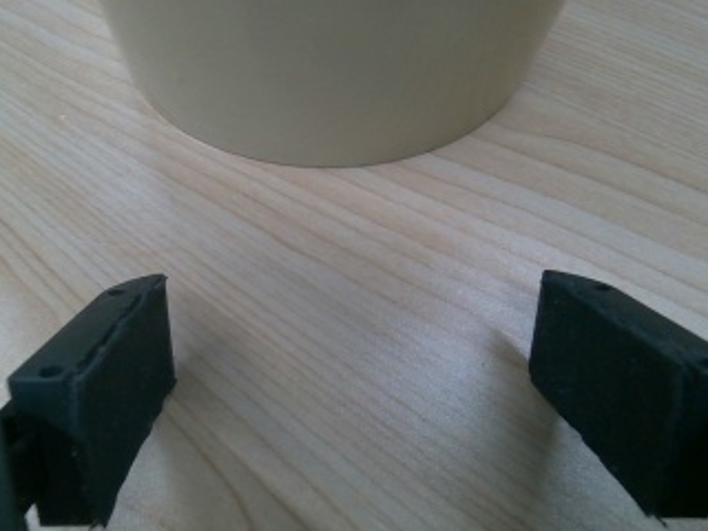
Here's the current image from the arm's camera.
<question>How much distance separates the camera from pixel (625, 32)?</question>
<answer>0.165 metres.</answer>
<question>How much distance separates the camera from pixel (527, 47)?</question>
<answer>0.124 metres.</answer>
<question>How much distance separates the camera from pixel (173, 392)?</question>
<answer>0.098 metres.</answer>
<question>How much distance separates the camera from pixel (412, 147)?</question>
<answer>0.129 metres.</answer>
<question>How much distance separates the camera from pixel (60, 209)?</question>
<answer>0.117 metres.</answer>
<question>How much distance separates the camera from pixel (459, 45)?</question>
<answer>0.105 metres.</answer>
